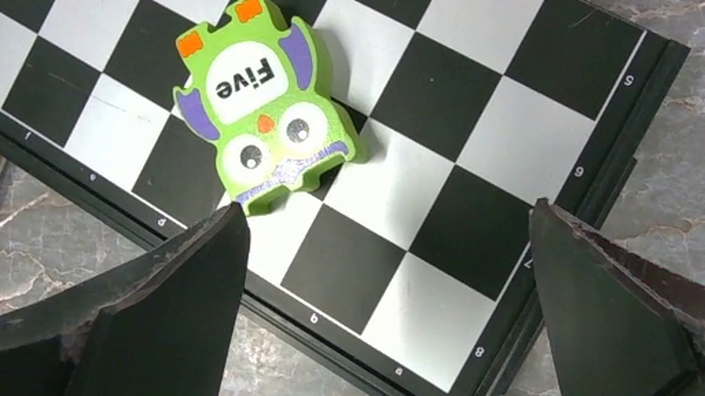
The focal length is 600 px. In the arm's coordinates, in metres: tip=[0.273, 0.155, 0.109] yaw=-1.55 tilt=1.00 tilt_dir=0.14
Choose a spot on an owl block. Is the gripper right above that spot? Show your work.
Owl block: at (253, 101)
Spot straight below the gripper: (422, 215)
Gap right in the image ≈ -0.055 m
Gap up in the image ≈ 0.039 m
Image right, in the arm's axes = (cos(yaw), sin(yaw)) = (cos(-1.55), sin(-1.55)) = (0.021, -1.000)
Image up, in the arm's axes = (-sin(yaw), cos(yaw)) = (1.000, 0.021)
Move = gap right × image right + gap up × image up = -0.055 × (0.021, -1.000) + 0.039 × (1.000, 0.021) = (0.038, 0.056) m
New position = tip + move = (0.273, 0.155) + (0.038, 0.056) = (0.311, 0.211) m
Length of the move = √(0.038² + 0.056²) = 0.068 m
Lined up (within 0.02 m)? 0.068 ≥ 0.02, so no
